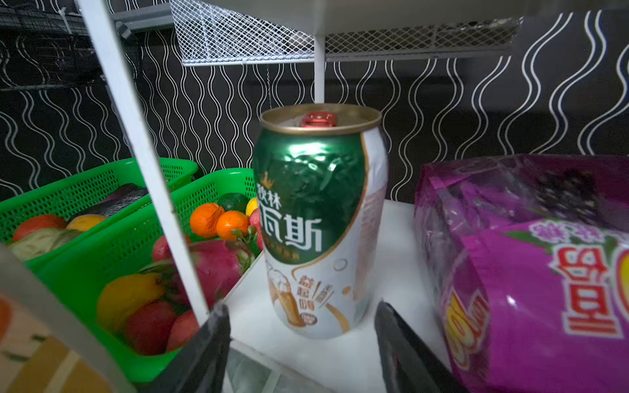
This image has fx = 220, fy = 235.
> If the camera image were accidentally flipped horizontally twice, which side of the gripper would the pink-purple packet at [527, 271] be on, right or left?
Right
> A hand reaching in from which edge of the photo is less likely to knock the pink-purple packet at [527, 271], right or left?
Left
